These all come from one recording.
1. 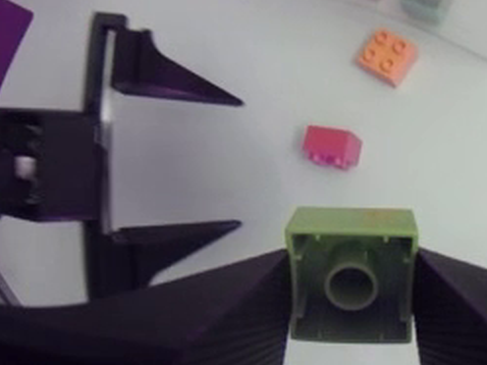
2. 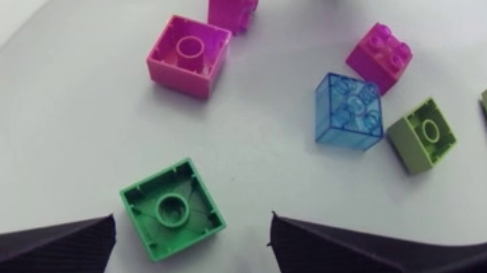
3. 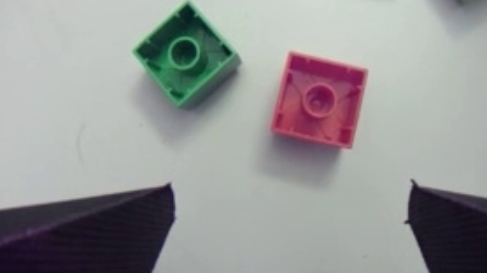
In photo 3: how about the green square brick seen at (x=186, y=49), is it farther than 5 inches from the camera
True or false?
True.
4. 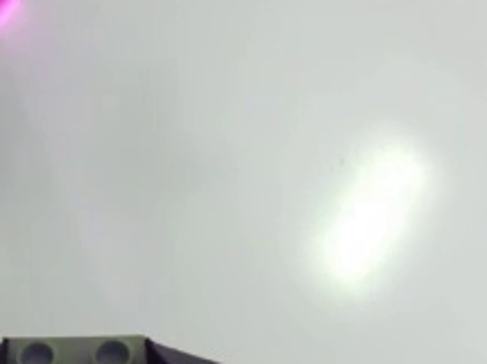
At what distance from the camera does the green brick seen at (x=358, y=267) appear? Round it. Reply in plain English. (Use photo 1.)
Estimated at 4 inches.
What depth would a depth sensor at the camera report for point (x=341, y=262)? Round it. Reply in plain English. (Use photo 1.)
It's roughly 4 inches from the lens.
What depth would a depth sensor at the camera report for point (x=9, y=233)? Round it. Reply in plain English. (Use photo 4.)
Close to 9 inches.
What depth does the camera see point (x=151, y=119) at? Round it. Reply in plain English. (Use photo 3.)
Roughly 7 inches from the viewpoint.
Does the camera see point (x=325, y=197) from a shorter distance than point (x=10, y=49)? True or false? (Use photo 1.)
True.
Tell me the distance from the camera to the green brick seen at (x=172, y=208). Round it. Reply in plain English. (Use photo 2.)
Looks like 5 inches.
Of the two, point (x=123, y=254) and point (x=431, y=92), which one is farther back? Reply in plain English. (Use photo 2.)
It's point (x=431, y=92).
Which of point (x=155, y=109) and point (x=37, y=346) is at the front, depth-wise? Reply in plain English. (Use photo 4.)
Point (x=37, y=346) is the nearer one.
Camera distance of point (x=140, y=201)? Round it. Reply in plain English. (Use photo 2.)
5 inches, roughly.
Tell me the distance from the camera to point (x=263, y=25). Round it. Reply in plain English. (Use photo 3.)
I'd say 7 inches.
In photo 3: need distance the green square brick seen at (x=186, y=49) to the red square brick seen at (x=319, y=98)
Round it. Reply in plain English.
approx 2 inches
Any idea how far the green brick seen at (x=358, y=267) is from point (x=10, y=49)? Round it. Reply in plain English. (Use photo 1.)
Somewhere around 27 inches.
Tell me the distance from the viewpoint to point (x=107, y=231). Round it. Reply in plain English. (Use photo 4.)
It's 9 inches away.
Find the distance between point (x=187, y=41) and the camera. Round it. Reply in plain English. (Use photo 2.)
I'd say 6 inches.
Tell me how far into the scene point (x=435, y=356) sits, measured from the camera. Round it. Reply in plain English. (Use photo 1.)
I'd estimate 3 inches.
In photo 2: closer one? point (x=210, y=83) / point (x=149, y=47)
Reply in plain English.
Going with point (x=210, y=83).
